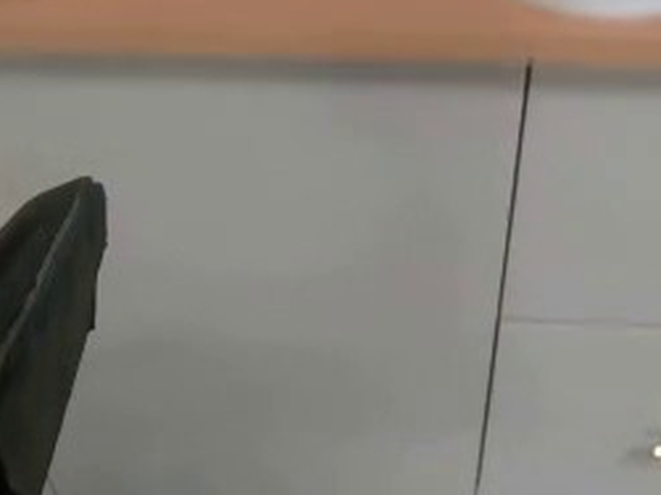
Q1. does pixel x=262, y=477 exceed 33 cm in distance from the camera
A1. yes

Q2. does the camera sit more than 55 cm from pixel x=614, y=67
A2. no

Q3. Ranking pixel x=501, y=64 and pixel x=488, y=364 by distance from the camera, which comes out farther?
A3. pixel x=488, y=364

